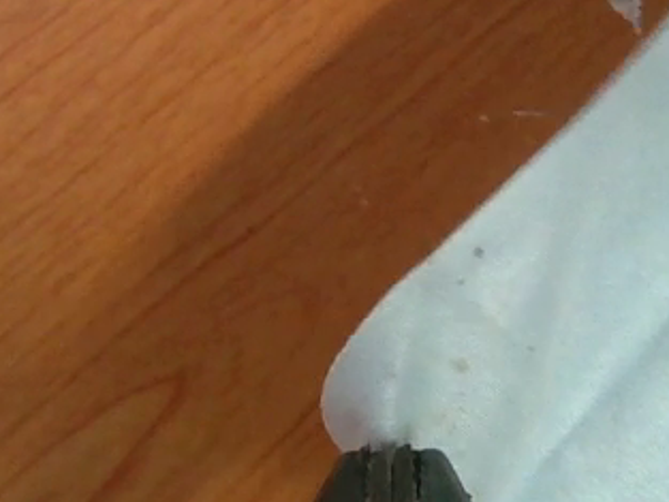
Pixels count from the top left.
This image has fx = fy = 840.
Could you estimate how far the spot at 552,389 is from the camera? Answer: Approximately 13.0 cm.
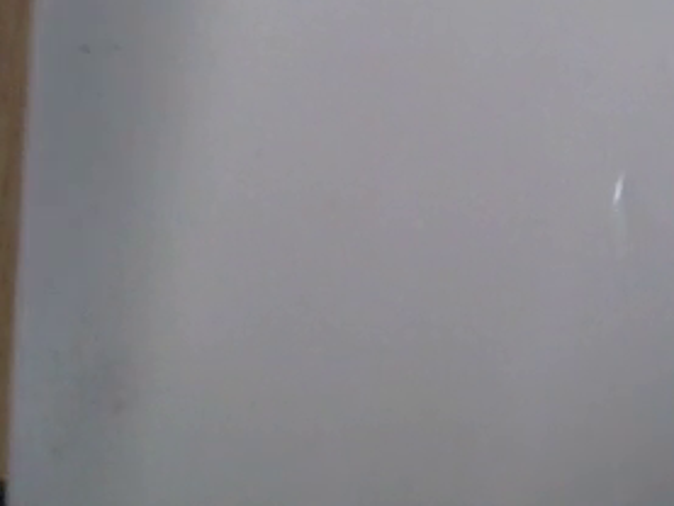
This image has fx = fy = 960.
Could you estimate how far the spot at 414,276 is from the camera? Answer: Approximately 7.4 cm.
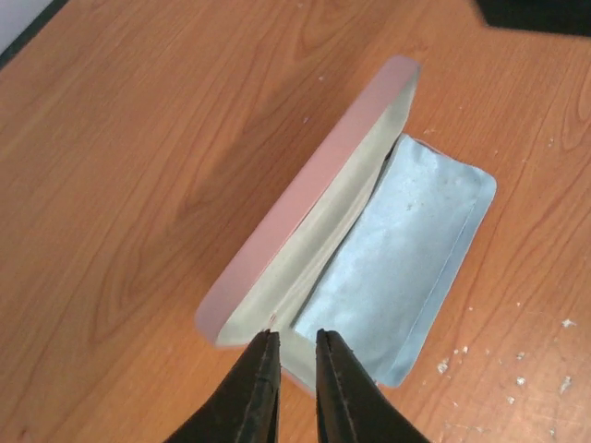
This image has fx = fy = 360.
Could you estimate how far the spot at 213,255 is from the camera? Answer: Approximately 23.2 cm.
